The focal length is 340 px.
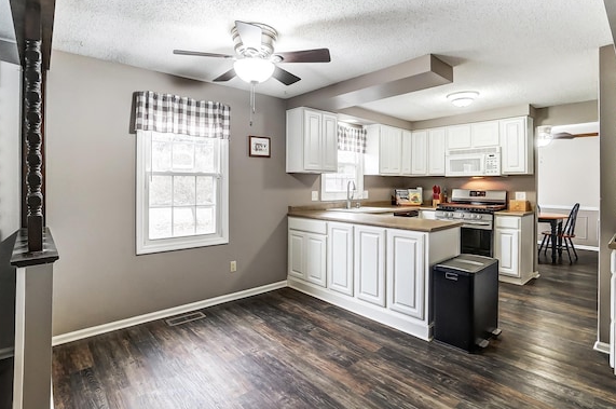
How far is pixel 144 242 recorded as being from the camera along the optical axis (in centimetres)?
310

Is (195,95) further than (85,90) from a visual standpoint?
Yes

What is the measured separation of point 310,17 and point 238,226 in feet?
7.58

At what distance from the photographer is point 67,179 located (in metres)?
2.66

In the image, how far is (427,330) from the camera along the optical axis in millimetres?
2832

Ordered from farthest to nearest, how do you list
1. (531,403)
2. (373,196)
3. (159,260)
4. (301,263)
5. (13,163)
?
(373,196), (301,263), (159,260), (13,163), (531,403)

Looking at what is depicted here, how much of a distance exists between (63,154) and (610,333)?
14.8ft

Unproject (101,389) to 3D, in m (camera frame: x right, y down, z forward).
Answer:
(-1.30, 1.16, 2.07)

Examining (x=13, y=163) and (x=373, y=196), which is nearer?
(x=13, y=163)

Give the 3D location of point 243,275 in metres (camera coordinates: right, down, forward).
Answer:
(-0.75, 0.82, 3.84)

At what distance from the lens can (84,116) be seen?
107 inches

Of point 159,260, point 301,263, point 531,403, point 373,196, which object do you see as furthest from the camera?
point 373,196

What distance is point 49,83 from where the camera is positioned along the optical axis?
2555mm

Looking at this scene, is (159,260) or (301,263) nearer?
(159,260)

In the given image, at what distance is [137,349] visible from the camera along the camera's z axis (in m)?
2.60

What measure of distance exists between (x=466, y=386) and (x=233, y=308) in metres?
2.20

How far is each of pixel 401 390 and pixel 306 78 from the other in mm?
2791

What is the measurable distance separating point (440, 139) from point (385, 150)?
93cm

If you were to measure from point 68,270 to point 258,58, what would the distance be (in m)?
2.28

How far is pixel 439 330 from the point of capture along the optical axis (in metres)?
2.79

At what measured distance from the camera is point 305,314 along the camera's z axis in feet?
11.0

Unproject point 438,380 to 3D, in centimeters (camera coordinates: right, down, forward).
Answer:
(85, 115, 225)

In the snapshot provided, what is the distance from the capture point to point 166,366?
2353 mm
